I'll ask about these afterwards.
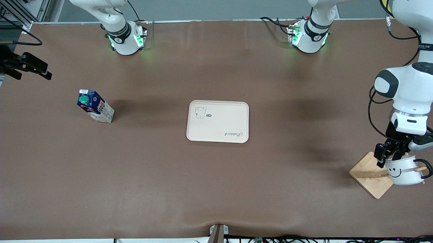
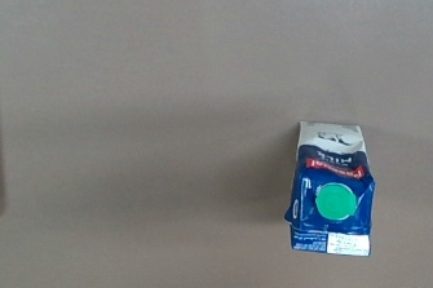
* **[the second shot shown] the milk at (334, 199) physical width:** 72 mm
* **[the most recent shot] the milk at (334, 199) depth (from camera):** 434 mm
